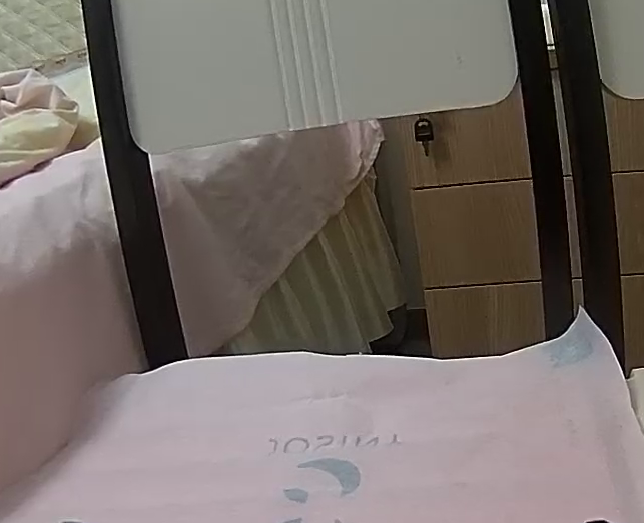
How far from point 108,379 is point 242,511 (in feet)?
0.726

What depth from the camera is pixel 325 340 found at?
1.000 m

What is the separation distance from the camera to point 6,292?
19.87 inches

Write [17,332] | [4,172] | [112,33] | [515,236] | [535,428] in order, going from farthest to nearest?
[515,236]
[4,172]
[112,33]
[17,332]
[535,428]

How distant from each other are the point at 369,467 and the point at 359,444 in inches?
1.14

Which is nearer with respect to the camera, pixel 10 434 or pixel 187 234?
pixel 10 434

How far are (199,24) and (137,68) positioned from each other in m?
0.063

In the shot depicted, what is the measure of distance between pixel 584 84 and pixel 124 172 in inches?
14.00

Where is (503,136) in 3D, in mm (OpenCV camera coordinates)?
(240, -170, 971)

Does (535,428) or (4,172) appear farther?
(4,172)

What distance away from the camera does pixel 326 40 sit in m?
0.530

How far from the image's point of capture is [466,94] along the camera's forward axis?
1.679 feet

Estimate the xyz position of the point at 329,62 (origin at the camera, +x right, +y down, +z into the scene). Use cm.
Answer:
(0.5, -14.5, 53.3)

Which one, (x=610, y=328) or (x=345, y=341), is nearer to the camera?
(x=610, y=328)

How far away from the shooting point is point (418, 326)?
1.265 metres

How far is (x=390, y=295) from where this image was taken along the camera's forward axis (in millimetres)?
1262

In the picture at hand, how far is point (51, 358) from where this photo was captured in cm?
52.8

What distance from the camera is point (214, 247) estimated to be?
0.766 m

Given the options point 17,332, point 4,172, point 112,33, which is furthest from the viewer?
point 4,172

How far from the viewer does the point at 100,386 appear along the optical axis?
1.870ft

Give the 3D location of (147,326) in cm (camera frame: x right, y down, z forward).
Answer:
(-14.6, 5.2, 61.1)

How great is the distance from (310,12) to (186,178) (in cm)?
28.2

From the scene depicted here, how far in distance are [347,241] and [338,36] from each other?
0.623 metres
